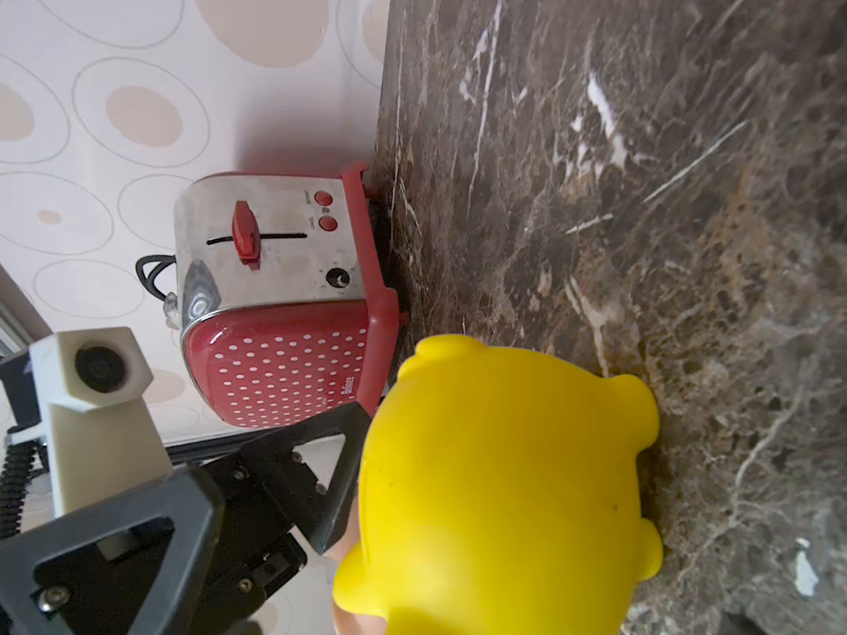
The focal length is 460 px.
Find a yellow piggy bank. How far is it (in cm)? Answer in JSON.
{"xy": [503, 552], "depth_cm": 12.8}
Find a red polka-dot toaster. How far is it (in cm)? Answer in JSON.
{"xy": [284, 304], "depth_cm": 39.0}
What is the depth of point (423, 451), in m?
0.14
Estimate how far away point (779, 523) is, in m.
0.13
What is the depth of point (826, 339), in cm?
11.2
